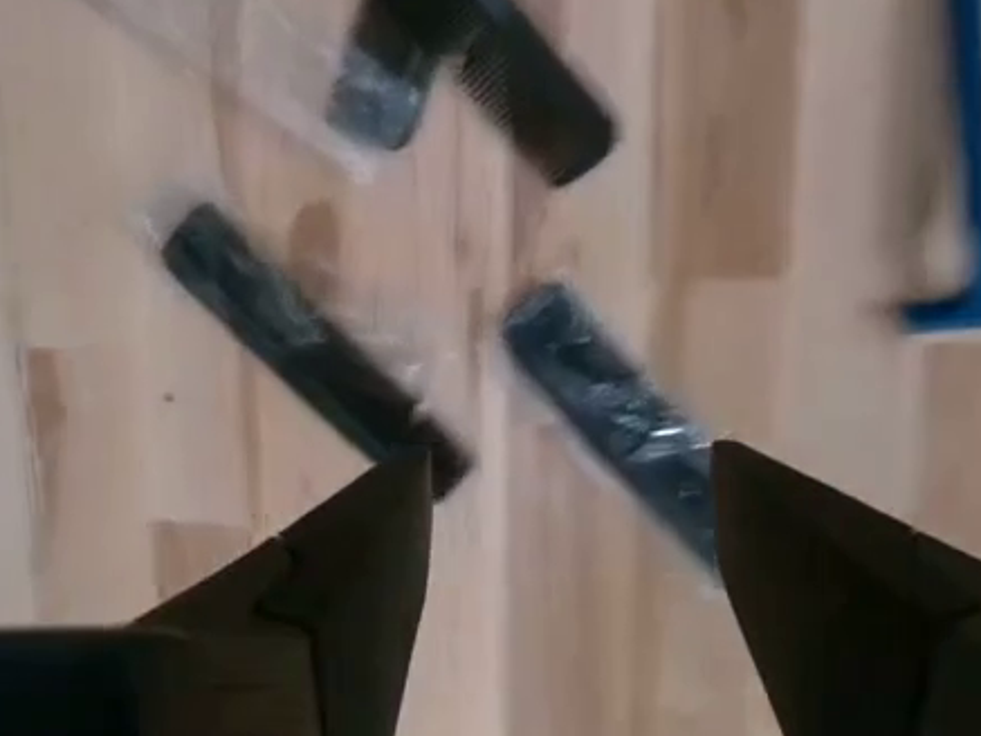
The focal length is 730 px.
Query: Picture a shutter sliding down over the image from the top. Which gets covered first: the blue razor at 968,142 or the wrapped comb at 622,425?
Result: The blue razor
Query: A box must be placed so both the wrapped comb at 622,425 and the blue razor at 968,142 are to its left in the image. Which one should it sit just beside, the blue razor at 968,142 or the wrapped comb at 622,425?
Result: The blue razor
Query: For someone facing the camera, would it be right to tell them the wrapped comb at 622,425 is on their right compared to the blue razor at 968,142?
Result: Yes
